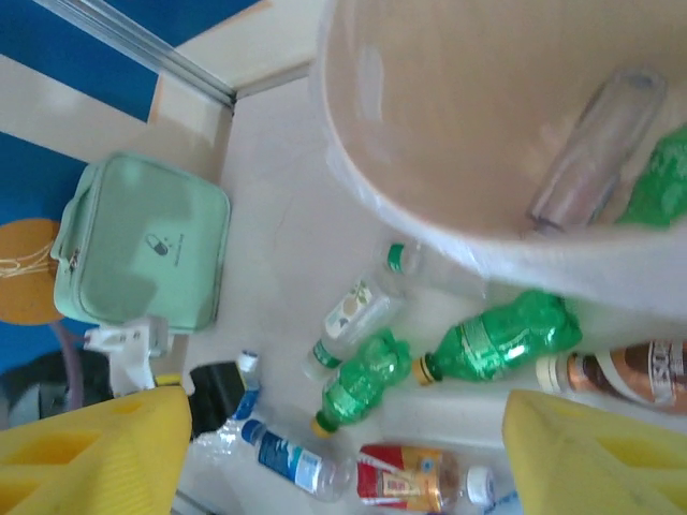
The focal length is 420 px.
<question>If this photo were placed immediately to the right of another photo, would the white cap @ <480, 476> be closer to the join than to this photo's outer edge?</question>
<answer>no</answer>
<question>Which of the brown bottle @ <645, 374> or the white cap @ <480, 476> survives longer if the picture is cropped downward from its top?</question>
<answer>the white cap</answer>
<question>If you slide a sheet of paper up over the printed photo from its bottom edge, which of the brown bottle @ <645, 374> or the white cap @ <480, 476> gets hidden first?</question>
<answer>the white cap</answer>
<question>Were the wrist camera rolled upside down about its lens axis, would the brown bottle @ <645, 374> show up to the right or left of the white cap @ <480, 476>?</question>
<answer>left</answer>
